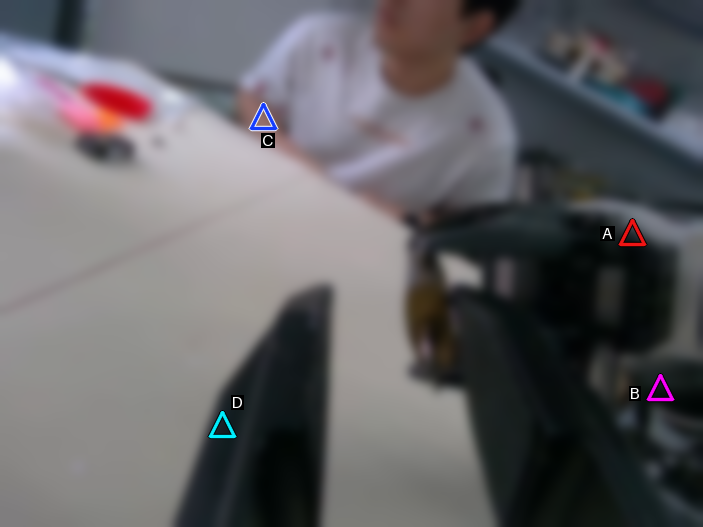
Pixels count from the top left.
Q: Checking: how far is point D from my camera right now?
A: 6.6 cm
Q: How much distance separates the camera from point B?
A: 24.1 cm
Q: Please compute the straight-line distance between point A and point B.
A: 15.5 cm
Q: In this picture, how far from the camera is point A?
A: 13.8 cm
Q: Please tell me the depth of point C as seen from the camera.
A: 87.3 cm
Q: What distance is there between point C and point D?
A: 88.6 cm
